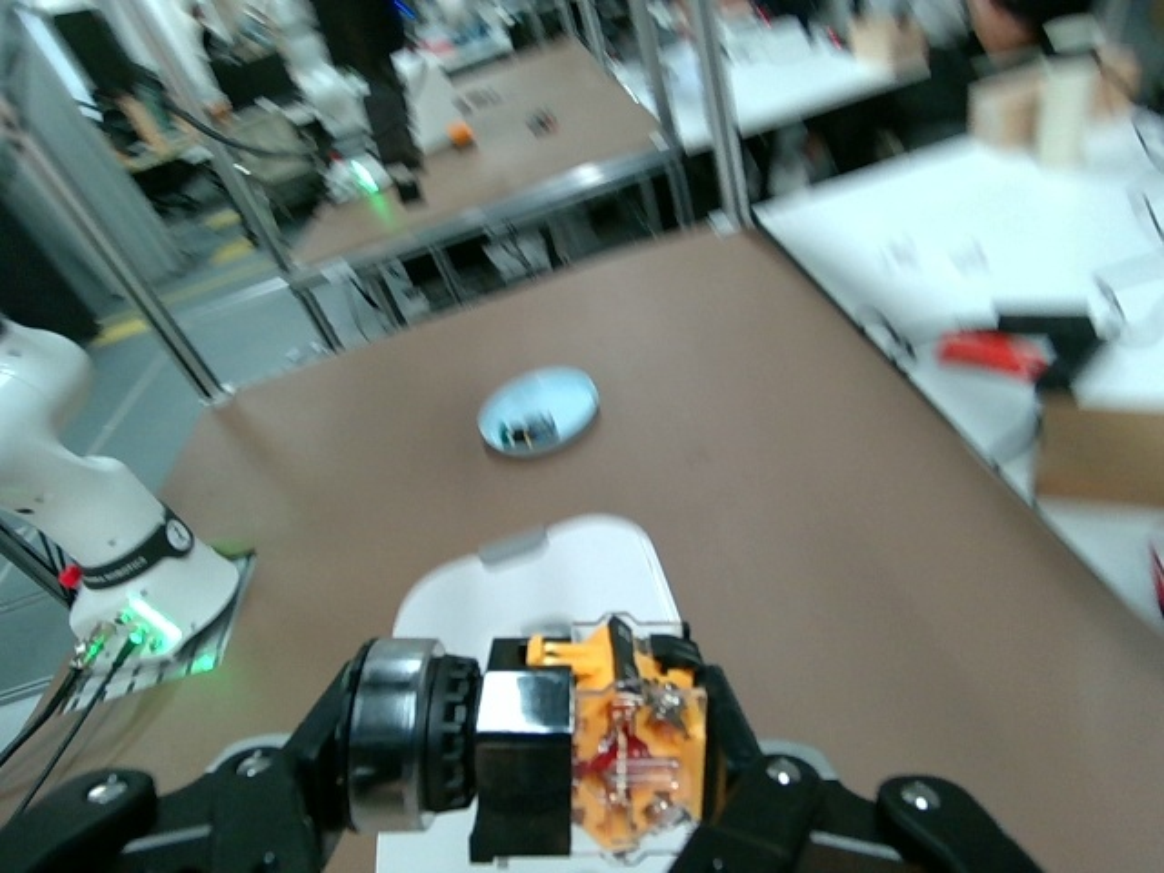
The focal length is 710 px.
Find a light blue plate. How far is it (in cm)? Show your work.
Pixel: (539, 410)
Endpoints: (484, 440), (593, 386)
Span in pixels = √((593 − 484)² + (440 − 386)²) = 122 px
Actual span ≈ 18.3 cm
Depth = focal length × actual span / span in pixels = 710 × 18.3 / 122 = 106.5 cm
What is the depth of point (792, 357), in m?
1.00
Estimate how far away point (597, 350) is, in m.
1.18
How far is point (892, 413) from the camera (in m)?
0.86
